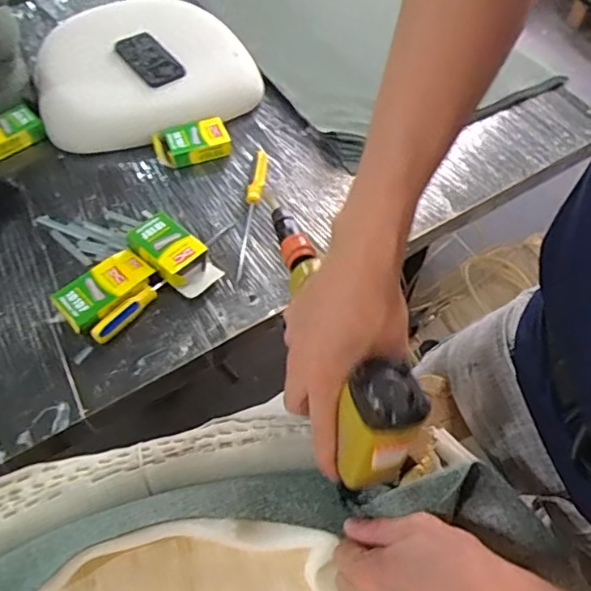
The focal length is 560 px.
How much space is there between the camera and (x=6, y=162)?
1.066m

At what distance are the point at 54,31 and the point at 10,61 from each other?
0.254m

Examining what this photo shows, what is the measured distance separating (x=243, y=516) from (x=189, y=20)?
3.733ft

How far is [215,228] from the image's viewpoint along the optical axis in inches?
38.22

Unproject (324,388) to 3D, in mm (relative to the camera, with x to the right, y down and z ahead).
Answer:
(19, 61, 369)

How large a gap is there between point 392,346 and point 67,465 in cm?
28.9

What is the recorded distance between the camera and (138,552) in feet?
1.393

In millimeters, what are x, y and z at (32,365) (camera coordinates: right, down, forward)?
(-387, 103, 827)

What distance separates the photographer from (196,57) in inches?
44.28

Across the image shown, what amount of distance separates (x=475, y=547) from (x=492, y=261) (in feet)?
4.284

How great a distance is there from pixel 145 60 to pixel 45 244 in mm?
441

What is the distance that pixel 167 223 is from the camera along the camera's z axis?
0.918 m

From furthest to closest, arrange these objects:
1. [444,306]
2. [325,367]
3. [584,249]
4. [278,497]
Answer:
1. [444,306]
2. [278,497]
3. [325,367]
4. [584,249]

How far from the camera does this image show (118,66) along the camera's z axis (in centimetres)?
113.6

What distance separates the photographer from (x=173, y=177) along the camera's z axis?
3.392 ft

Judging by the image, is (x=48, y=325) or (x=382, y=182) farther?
(x=48, y=325)

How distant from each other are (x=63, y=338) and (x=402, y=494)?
622mm

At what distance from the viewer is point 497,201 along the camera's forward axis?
42.45 inches

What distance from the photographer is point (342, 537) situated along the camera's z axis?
1.303 feet

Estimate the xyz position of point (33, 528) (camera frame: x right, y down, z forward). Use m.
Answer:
(-0.203, 0.181, 0.436)

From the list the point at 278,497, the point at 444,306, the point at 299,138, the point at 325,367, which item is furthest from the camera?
the point at 444,306

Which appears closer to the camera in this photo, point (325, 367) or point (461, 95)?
point (461, 95)
